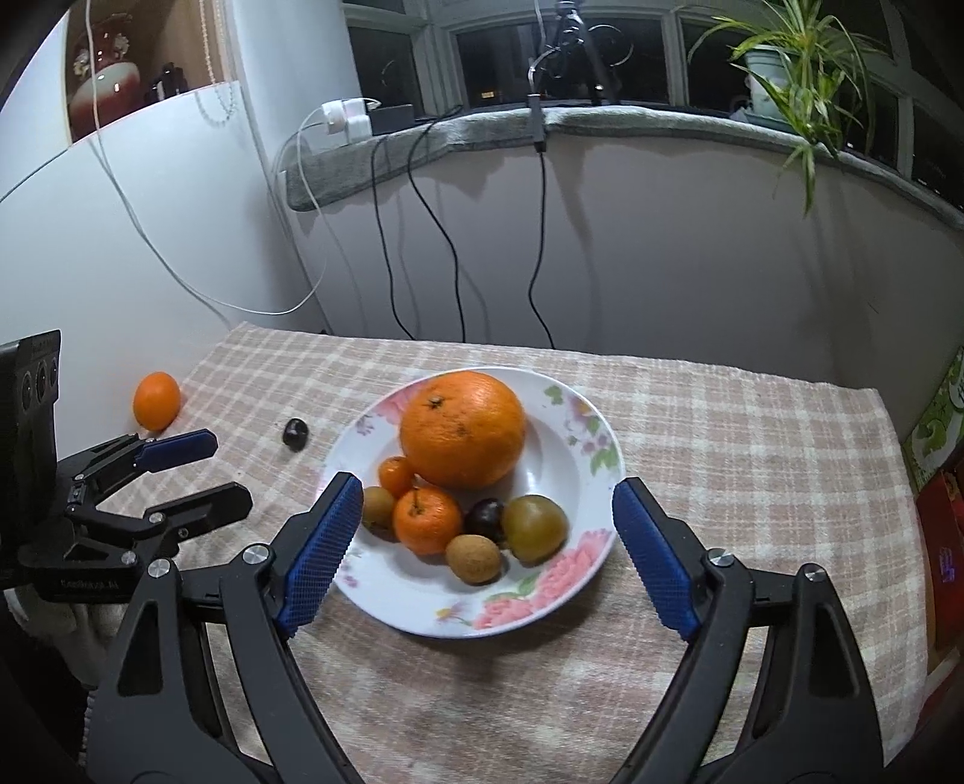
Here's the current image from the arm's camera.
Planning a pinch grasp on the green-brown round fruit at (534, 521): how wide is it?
1.2 in

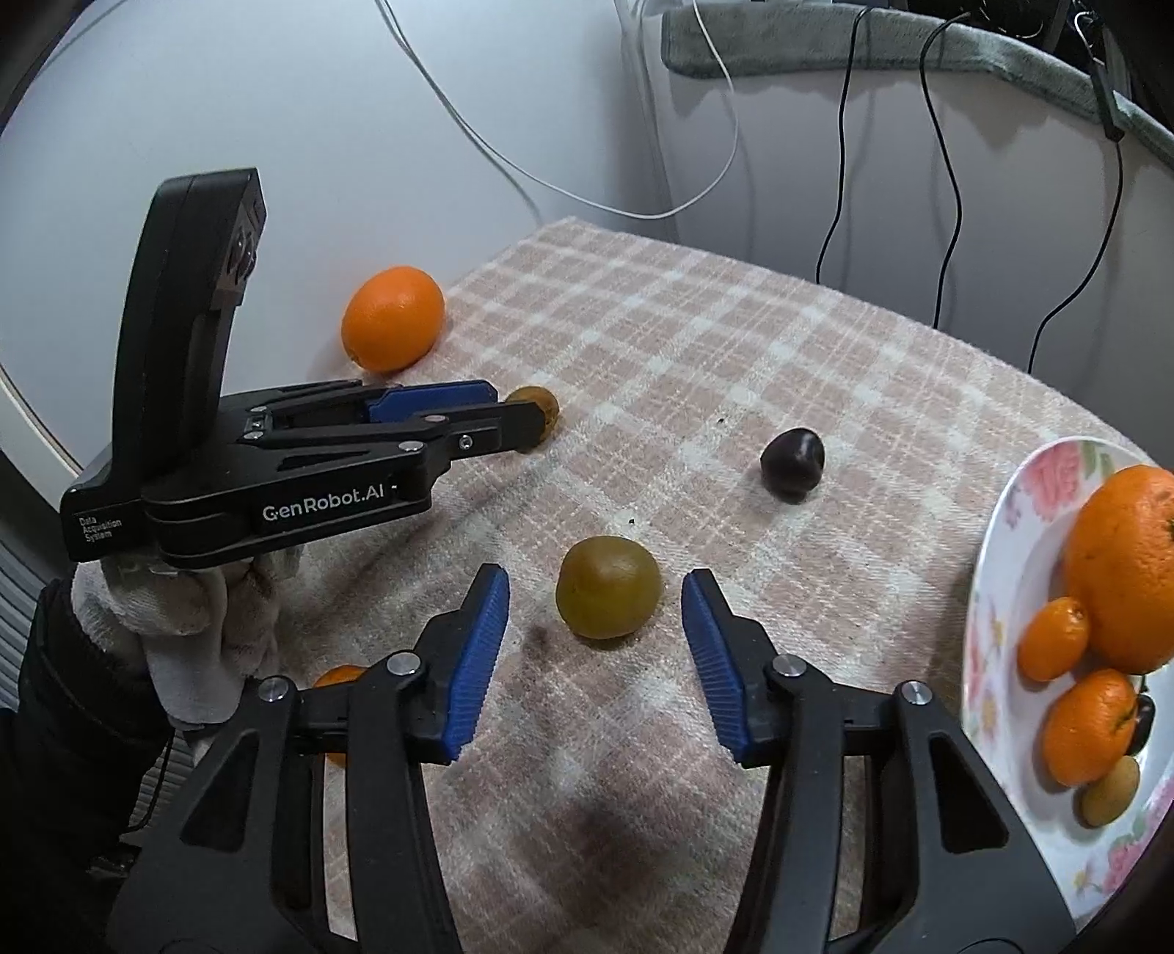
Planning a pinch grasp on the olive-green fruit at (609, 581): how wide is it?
1.2 in

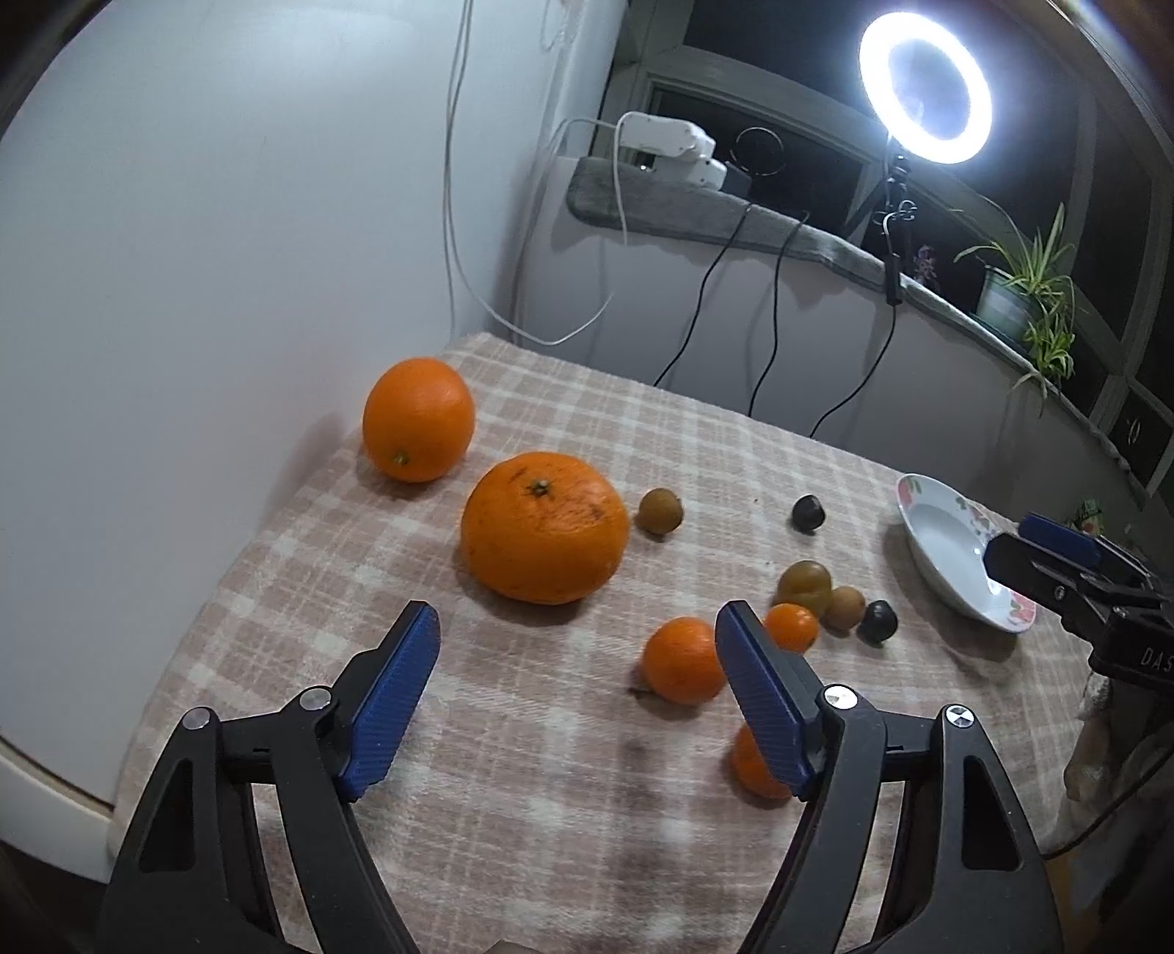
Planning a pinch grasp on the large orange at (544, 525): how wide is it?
2.7 in

